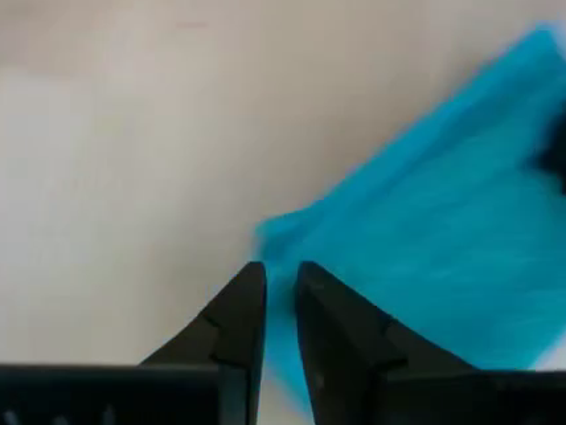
Depth estimate for the spot at pixel (537, 317), please. Answer in mm. Digits only.
156

Which is farther out, the spot at pixel (94, 204) or the towel near (451, 232)?
towel near (451, 232)

Can you tell how far the spot at pixel (532, 242) is from the camera in mm? Digits only.
159

